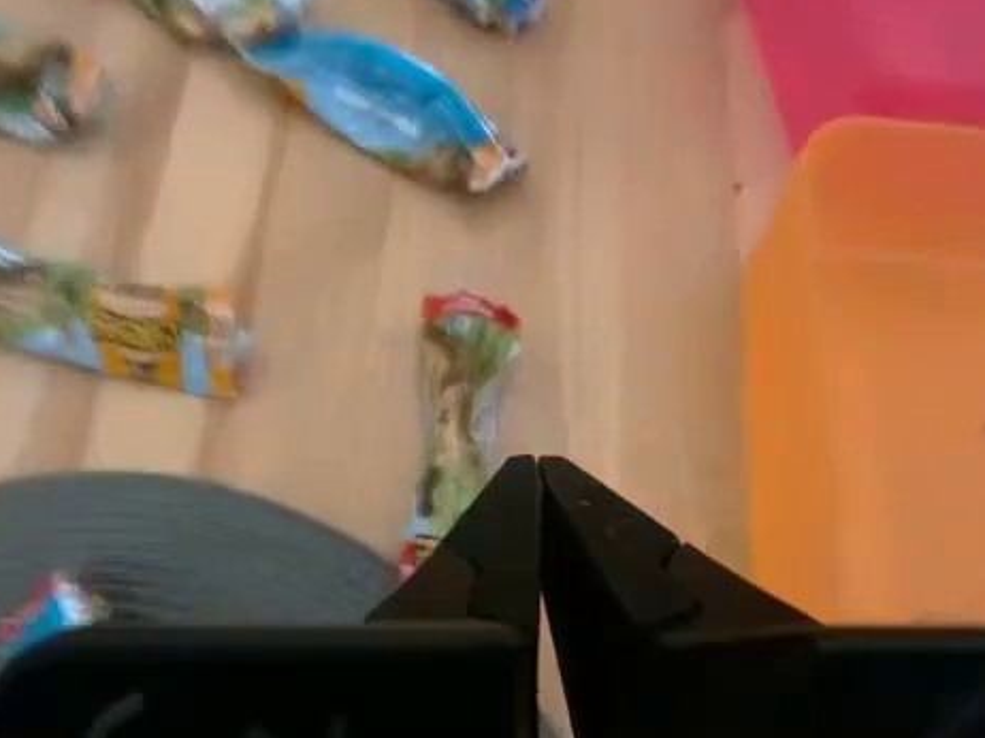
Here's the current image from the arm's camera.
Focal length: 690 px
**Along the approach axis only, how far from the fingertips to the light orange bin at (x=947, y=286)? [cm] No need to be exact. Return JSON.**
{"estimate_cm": 17}

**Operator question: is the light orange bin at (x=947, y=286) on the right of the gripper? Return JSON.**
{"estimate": true}

